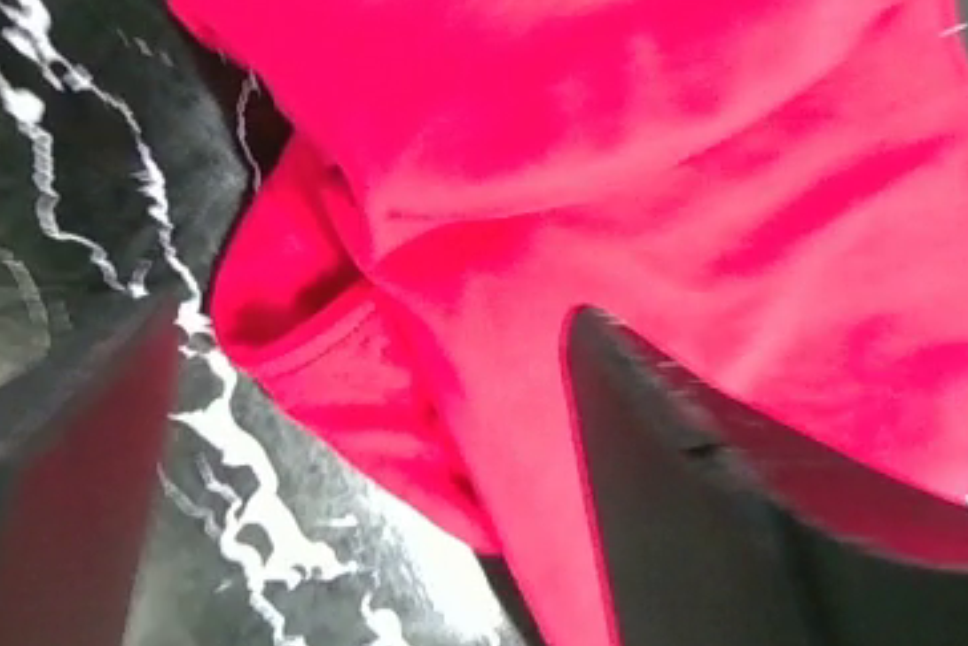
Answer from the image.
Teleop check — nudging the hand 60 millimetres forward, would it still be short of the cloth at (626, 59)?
yes
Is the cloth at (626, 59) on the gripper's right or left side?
right
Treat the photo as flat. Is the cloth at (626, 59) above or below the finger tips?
above
